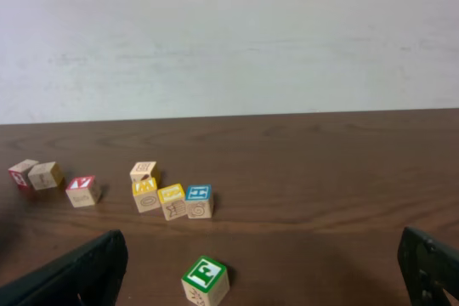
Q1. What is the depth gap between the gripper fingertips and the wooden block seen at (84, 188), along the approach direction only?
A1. 23.7 cm

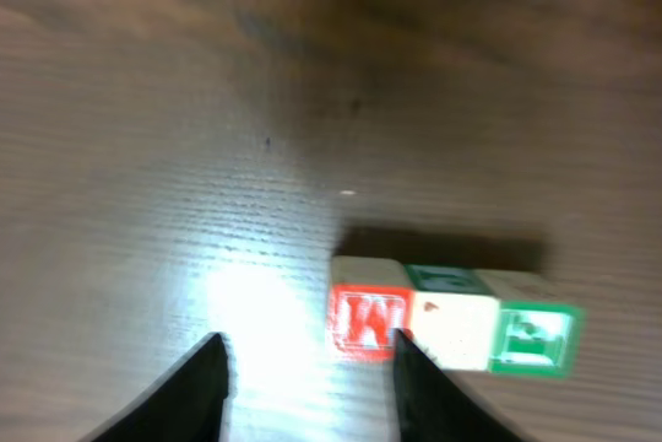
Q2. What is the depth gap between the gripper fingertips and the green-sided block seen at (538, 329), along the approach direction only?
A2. 4.5 cm

